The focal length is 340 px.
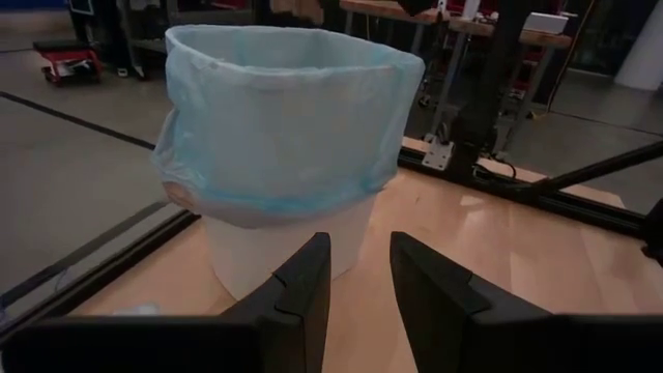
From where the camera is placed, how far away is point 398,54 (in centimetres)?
36.7

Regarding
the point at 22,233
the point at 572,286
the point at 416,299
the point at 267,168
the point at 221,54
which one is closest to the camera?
the point at 416,299

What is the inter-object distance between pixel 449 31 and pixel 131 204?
2586 millimetres

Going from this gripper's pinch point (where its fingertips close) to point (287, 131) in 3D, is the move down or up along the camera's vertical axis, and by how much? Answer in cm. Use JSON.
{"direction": "up", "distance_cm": 6.6}

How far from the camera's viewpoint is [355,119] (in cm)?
30.3

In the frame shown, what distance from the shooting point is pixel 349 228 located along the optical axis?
0.42 metres

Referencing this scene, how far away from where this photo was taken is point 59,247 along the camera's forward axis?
1.45 metres

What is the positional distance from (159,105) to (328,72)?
3.11 metres

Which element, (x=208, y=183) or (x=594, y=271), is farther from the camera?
(x=594, y=271)

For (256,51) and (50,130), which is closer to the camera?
(256,51)

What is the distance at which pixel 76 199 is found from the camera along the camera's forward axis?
1.73 m

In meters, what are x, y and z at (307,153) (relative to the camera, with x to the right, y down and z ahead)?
(-0.023, -0.031, 0.290)

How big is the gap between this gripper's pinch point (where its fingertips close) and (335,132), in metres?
0.20

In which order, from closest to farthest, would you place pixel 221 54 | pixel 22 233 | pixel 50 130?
pixel 221 54 → pixel 22 233 → pixel 50 130

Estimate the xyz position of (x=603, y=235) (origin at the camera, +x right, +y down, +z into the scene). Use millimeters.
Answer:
(507, 87, 623)

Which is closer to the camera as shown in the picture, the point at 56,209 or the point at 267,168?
the point at 267,168

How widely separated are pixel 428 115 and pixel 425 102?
20.4 cm

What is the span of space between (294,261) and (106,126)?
9.612ft

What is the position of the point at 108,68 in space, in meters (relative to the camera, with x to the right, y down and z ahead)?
(-2.349, -1.257, 3.462)

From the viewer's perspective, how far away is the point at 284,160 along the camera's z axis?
283 millimetres

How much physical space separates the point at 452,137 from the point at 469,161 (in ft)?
0.21

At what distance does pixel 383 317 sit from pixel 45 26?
557.8 centimetres

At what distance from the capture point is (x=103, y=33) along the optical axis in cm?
323.9

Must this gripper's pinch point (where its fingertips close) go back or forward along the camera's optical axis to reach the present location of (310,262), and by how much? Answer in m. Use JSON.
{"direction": "back", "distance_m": 0.028}

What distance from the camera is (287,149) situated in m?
0.28

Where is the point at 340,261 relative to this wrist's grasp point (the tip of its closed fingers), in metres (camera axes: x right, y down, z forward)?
(-0.001, 0.076, 0.332)

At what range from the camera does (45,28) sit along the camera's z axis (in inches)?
160.35
